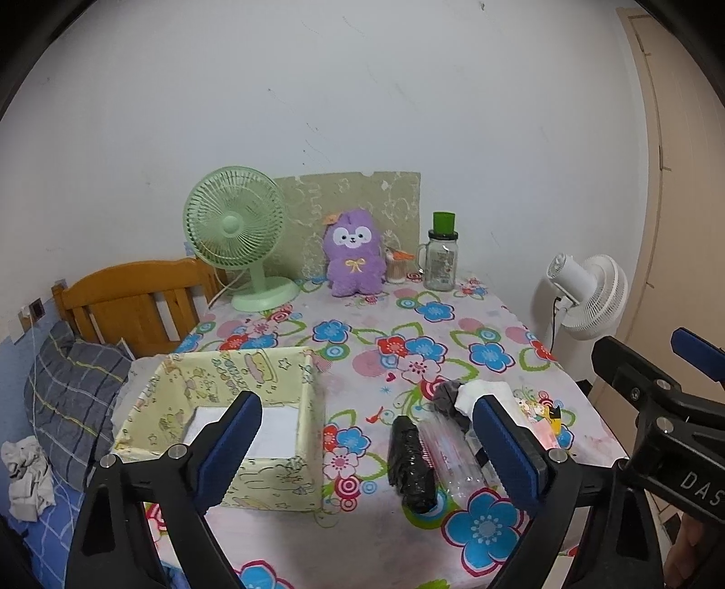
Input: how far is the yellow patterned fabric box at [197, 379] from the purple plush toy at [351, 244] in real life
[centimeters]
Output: 45 cm.
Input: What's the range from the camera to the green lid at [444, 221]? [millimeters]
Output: 587 mm.
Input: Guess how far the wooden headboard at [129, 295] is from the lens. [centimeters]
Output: 69 cm.
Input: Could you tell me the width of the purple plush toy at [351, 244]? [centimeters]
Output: 12 cm.
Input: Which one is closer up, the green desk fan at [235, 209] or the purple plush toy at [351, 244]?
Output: The green desk fan.
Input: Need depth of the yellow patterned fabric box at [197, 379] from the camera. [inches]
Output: 12 in.
